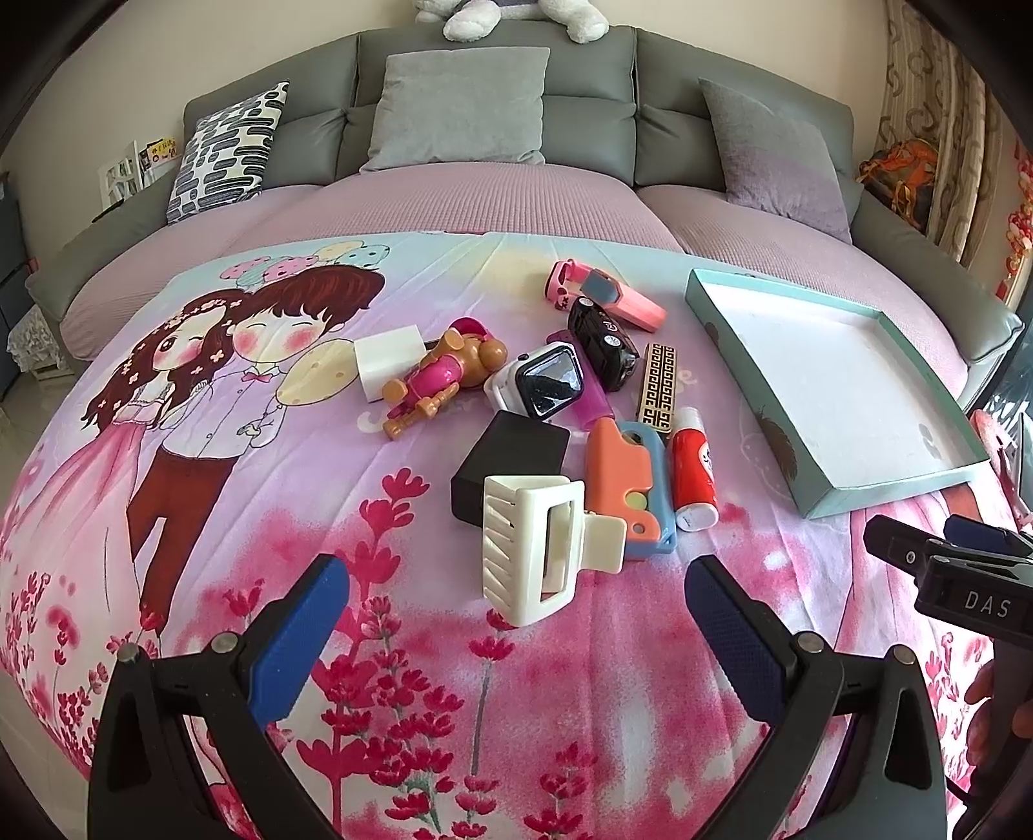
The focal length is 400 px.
> If a box is put right beside the white smartwatch on its right-hand side in the picture, is it horizontally closer to the white block @ [385, 357] than the white smartwatch is?
no
> If a laser pointer's dot moved from the white block @ [385, 357] to the white smartwatch on a screen displaying this picture, would it travel right or left?
right
